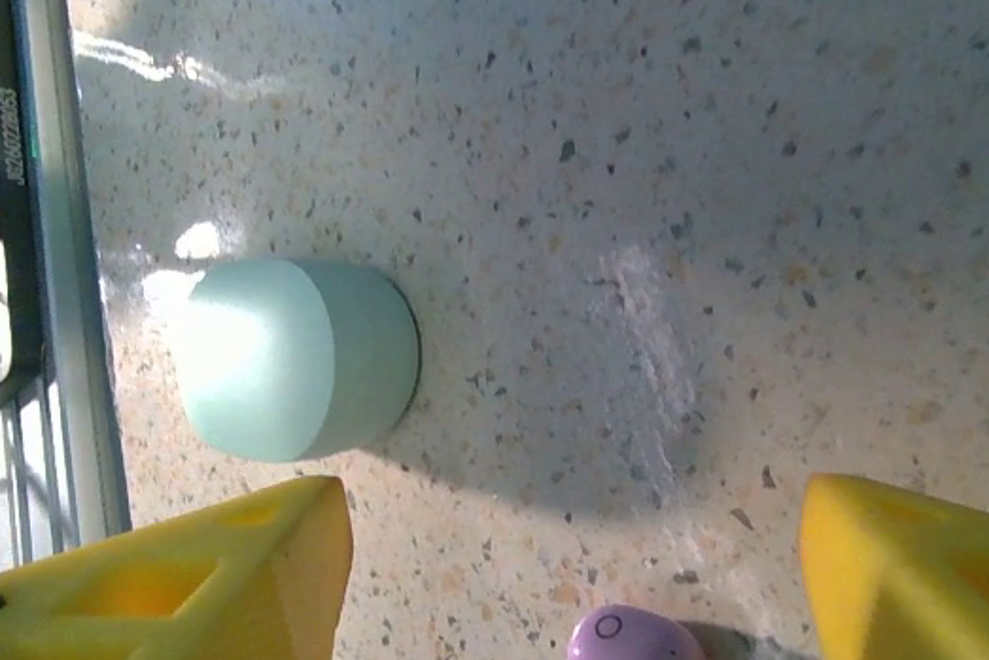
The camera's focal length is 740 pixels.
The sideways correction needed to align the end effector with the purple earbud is 0.7 cm right.
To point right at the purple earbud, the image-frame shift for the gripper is down.
